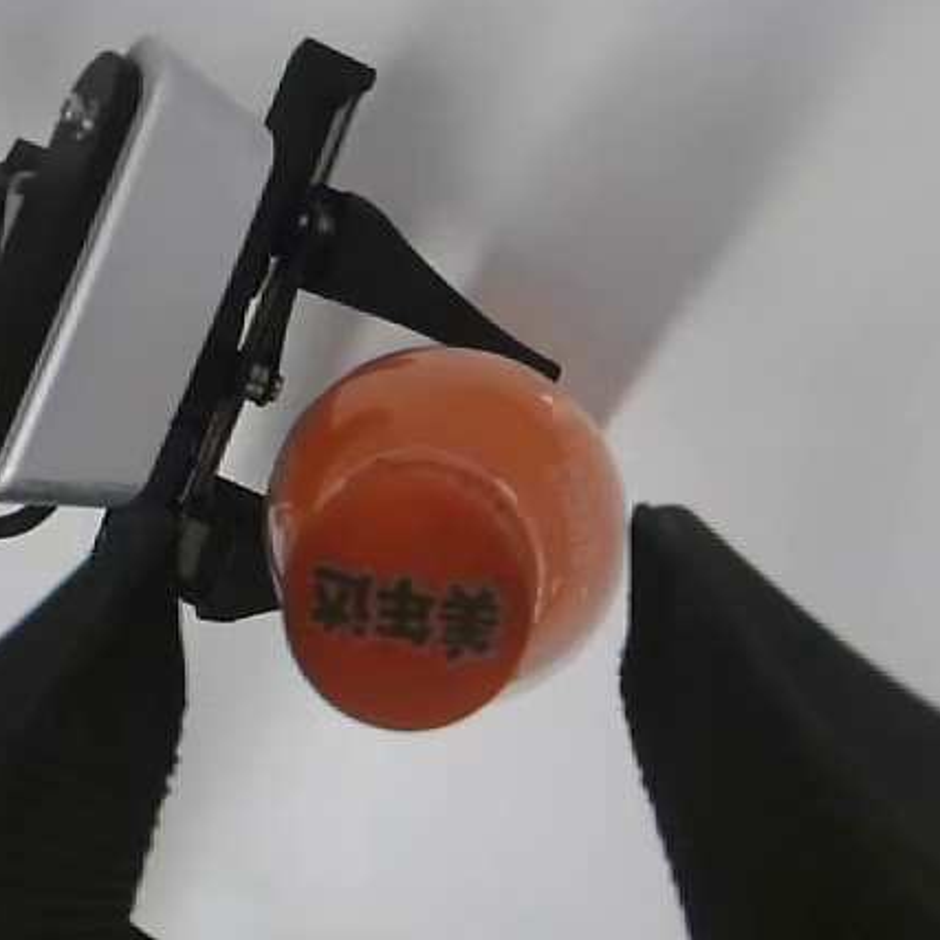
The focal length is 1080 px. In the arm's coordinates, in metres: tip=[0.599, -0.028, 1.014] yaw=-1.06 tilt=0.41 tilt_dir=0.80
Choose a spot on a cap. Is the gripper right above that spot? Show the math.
Cap: pixel (401, 602)
Going straight down, the gripper lands at: (406, 598)
Error right in the image ≈ -0.001 m
Error up in the image ≈ 0.000 m
Image right, in the arm's axes = (cos(yaw), sin(yaw)) = (cos(-1.06), sin(-1.06)) = (0.489, -0.872)
Image up, in the arm's axes = (-sin(yaw), cos(yaw)) = (0.872, 0.489)
Move = error right × image right + error up × image up = -0.001 × (0.489, -0.872) + 0.000 × (0.872, 0.489) = (0.000, 0.001) m
Goal = tip + move = (0.599, -0.028) + (0.000, 0.001) = (0.599, -0.027) m
Length of the move = √(0.000² + 0.001²) = 0.001 m
Lined up (within 0.02 m)? 0.001 < 0.02, so yes
